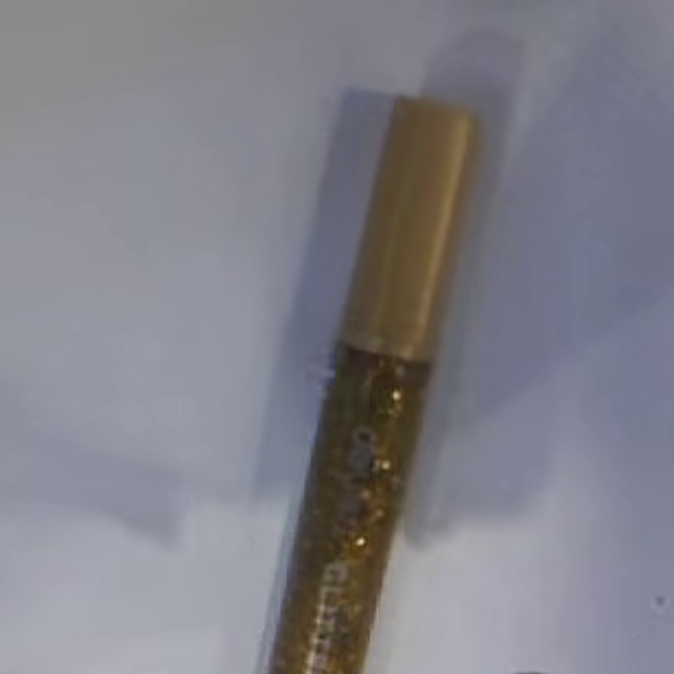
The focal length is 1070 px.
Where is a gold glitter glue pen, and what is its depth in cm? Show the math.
Location: (370, 414)
Edge pixels: (303, 501), (397, 522)
Apparent size = sqrt((397 - 303)^2 + (522 - 501)^2) = 96 px
Actual size ≈ 1.4 cm
Depth = focal length * actual size / apparent size = 1070 * 1.4 / 96 = 15.6 cm
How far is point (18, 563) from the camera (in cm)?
16.7
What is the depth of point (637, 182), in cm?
14.5
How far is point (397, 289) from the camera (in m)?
0.141
